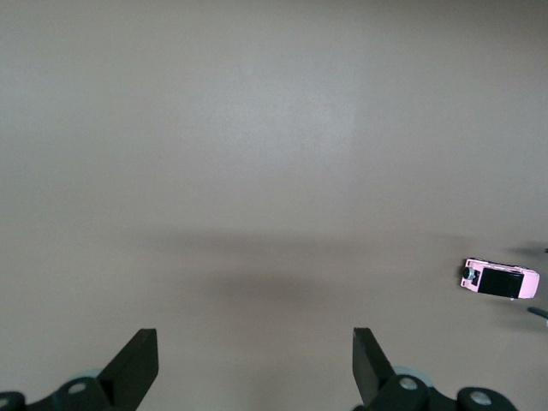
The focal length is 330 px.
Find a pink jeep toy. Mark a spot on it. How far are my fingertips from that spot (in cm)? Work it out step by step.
Where the fingertips would meet: at (255, 334), depth ≈ 16.4 cm
Pink jeep toy: at (485, 277), depth ≈ 54.5 cm
Ahead = object depth - fingertip depth = 54.5 - 16.4 = 38.1 cm
Right of the fingertips ≈ 35.7 cm
Down from the fingertips ≈ 5.2 cm
Distance = √(ahead² + right² + down²) = √(38.1² + 35.7² + 5.2²) = 52.5 cm
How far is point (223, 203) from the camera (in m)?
0.56
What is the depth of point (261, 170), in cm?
55.5
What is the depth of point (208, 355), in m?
0.59
